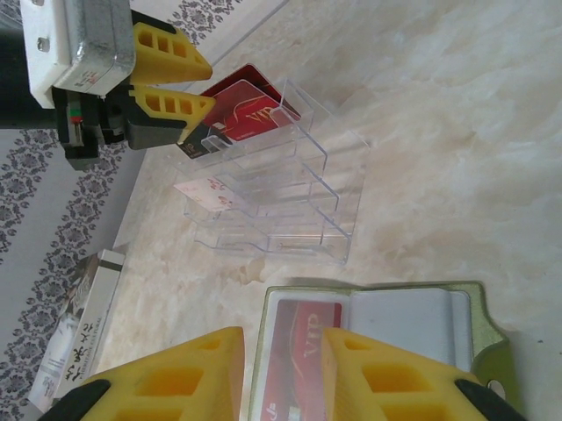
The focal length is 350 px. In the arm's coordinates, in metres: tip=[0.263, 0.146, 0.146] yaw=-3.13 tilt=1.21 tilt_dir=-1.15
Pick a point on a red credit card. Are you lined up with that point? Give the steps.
Red credit card: pixel (299, 324)
Spot straight below the gripper: (480, 386)
Error right in the image ≈ -0.105 m
Error up in the image ≈ 0.049 m
Image right, in the arm's axes = (cos(yaw), sin(yaw)) = (cos(-3.13), sin(-3.13)) = (-1.000, -0.012)
Image up, in the arm's axes = (-sin(yaw), cos(yaw)) = (0.012, -1.000)
Move = error right × image right + error up × image up = -0.105 × (-1.000, -0.012) + 0.049 × (0.012, -1.000) = (0.106, -0.048) m
Goal = tip + move = (0.263, 0.146) + (0.106, -0.048) = (0.369, 0.098) m
Length of the move = √(0.106² + (-0.048)²) = 0.116 m
Lined up (within 0.02 m)? 0.116 ≥ 0.02, so no
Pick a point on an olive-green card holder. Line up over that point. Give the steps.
Olive-green card holder: pixel (404, 320)
Spot straight below the gripper: (480, 386)
Error right in the image ≈ -0.029 m
Error up in the image ≈ 0.037 m
Image right, in the arm's axes = (cos(yaw), sin(yaw)) = (cos(-3.13), sin(-3.13)) = (-1.000, -0.012)
Image up, in the arm's axes = (-sin(yaw), cos(yaw)) = (0.012, -1.000)
Move = error right × image right + error up × image up = -0.029 × (-1.000, -0.012) + 0.037 × (0.012, -1.000) = (0.029, -0.037) m
Goal = tip + move = (0.263, 0.146) + (0.029, -0.037) = (0.292, 0.109) m
Length of the move = √(0.029² + (-0.037)²) = 0.047 m
Lined up already (within 0.02 m)? 0.047 ≥ 0.02, so no
